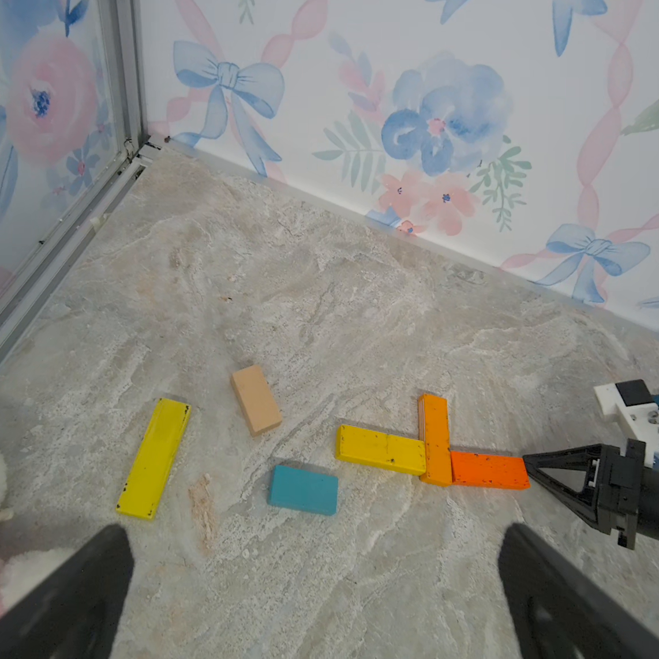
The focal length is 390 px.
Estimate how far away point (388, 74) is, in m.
0.46
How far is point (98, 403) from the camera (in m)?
0.34
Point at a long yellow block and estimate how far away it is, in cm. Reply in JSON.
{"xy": [154, 456], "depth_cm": 31.6}
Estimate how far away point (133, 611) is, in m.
0.27
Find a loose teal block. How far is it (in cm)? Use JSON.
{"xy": [303, 490], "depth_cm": 33.4}
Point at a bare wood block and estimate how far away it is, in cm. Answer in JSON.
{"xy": [255, 400], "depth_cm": 36.4}
